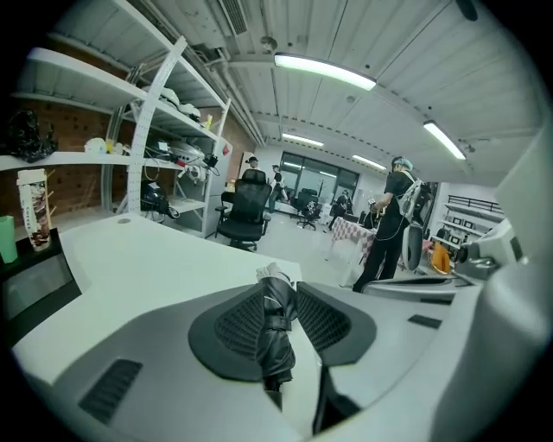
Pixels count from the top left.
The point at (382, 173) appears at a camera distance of 437.2 cm.
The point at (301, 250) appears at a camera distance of 233.1 cm.
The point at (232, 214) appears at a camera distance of 171.9 cm.
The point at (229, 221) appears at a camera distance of 159.2 cm.
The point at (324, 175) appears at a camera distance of 469.7 cm.
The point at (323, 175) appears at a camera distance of 469.8 cm.
